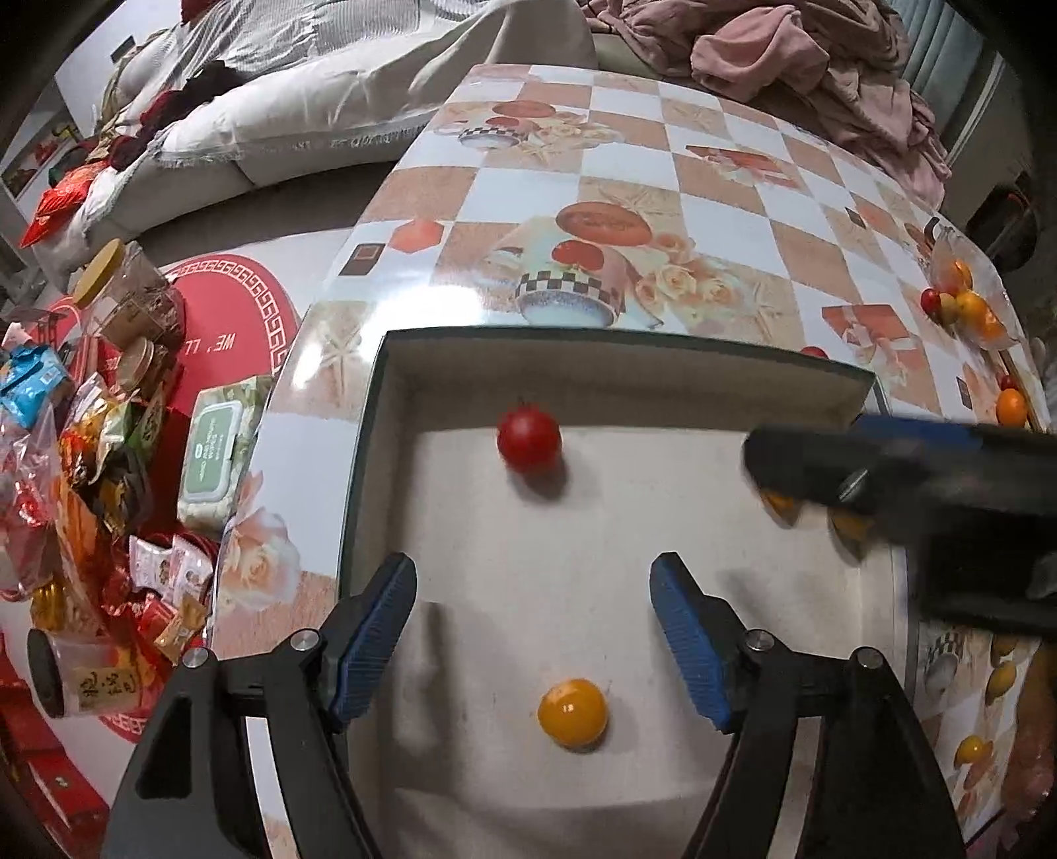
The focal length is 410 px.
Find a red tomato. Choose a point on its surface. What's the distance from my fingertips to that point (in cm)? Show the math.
Where the fingertips would meet: at (531, 557), depth ≈ 13.1 cm
Red tomato: at (528, 439), depth ≈ 13.5 cm
Ahead = object depth - fingertip depth = 13.5 - 13.1 = 0.4 cm
Right of the fingertips ≈ -0.1 cm
Down from the fingertips ≈ -3.9 cm
Distance = √(ahead² + right² + down²) = √(0.4² + (-0.1)² + (-3.9)²) = 3.9 cm
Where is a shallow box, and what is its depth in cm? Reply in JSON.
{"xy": [370, 423], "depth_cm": 12.5}
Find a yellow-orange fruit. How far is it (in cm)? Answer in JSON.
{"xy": [573, 713], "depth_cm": 10.3}
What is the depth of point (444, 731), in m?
0.12
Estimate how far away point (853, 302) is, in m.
0.19
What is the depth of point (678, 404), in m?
0.16
